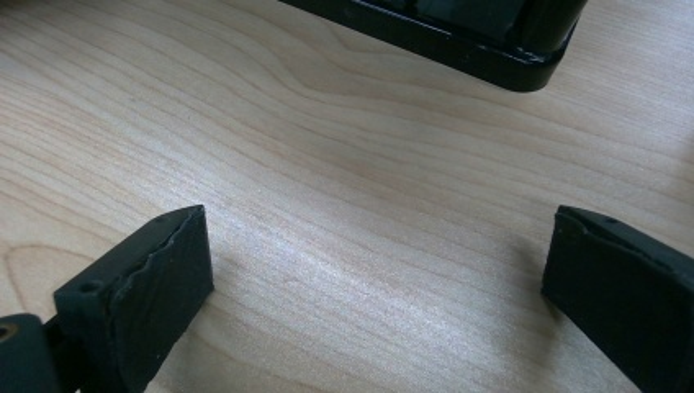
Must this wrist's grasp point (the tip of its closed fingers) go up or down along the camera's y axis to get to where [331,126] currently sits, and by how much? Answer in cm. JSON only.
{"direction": "up", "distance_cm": 3.0}

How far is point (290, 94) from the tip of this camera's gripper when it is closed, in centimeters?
5.4

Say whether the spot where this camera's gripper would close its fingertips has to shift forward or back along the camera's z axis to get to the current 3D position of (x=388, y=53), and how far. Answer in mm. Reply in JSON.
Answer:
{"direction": "forward", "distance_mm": 25}

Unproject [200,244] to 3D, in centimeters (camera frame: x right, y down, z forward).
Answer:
(-3.2, 1.1, 7.9)

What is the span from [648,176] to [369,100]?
0.09 metres

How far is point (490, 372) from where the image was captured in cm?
8.7

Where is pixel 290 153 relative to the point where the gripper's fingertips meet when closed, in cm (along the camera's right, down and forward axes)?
(-2.7, -2.1, 0.4)

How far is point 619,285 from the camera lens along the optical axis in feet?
0.22

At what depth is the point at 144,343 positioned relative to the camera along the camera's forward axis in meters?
0.06

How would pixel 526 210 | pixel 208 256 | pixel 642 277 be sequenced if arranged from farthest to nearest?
pixel 526 210 → pixel 208 256 → pixel 642 277

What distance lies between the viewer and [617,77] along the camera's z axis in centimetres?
13.1

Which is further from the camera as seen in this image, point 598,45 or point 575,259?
point 598,45

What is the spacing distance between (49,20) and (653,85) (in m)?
0.24

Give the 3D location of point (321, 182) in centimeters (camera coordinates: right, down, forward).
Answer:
(-0.8, -0.4, 11.2)

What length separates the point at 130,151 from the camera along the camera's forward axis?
0.387ft

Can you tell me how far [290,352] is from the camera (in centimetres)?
8.9

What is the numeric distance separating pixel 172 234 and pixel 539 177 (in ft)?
0.34

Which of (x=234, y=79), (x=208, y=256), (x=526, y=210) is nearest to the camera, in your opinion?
(x=208, y=256)

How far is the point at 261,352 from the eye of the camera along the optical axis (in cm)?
8.9

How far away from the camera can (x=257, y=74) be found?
0.436ft

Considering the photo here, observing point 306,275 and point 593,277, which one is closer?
point 593,277

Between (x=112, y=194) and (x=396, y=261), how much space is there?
0.09 meters

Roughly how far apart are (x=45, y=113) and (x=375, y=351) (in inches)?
5.43

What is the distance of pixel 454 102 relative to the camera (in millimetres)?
126

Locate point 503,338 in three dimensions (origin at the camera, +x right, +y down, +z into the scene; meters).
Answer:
(0.040, 0.036, 0.091)

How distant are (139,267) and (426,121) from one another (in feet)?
0.31

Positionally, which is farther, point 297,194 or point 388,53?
point 388,53
